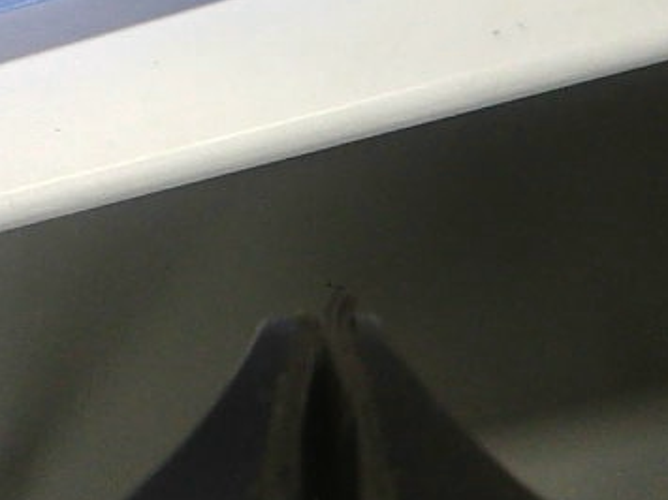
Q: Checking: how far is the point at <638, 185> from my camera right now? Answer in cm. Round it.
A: about 119 centimetres
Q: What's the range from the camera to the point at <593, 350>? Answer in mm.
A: about 1135 millimetres
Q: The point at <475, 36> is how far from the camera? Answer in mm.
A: about 379 millimetres
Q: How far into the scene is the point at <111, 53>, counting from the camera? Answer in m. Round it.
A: about 0.38 metres
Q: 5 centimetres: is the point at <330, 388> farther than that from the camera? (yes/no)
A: yes
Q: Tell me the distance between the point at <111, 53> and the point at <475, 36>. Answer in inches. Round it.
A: about 6 inches
